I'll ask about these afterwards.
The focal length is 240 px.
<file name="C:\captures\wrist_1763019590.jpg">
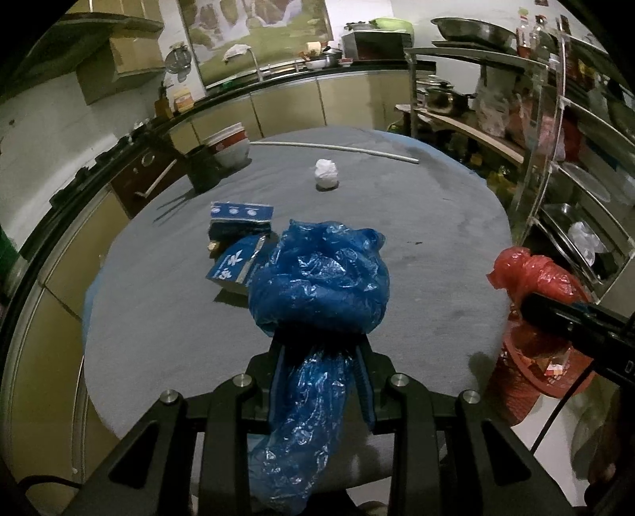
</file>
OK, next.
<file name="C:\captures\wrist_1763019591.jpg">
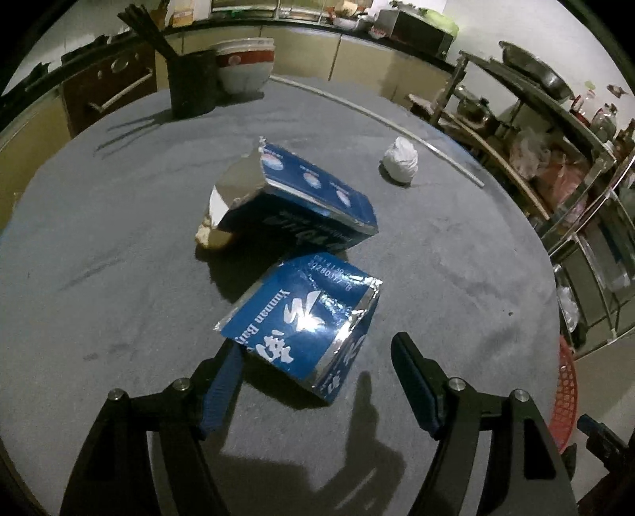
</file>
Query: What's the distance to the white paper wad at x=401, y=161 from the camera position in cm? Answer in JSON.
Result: {"result_cm": 24.2}
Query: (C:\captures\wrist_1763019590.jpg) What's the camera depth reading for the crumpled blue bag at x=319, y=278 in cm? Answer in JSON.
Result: {"result_cm": 9.7}
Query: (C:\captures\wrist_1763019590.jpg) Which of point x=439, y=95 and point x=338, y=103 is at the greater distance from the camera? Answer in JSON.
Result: {"result": "point x=338, y=103"}
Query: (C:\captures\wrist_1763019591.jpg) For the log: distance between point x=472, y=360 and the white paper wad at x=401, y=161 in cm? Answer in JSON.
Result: {"result_cm": 21.6}
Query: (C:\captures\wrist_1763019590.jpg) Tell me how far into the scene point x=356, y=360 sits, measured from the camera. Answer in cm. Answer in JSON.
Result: {"result_cm": 9.7}
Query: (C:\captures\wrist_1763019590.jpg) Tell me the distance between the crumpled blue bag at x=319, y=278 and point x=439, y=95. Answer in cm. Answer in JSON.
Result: {"result_cm": 104.5}
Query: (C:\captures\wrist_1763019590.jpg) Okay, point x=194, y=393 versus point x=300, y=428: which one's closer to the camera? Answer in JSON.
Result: {"result": "point x=300, y=428"}
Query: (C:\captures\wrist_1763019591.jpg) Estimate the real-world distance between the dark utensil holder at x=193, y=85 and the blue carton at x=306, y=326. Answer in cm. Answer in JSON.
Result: {"result_cm": 36.4}
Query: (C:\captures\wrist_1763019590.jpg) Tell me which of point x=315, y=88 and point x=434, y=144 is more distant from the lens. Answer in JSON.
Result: {"result": "point x=315, y=88"}
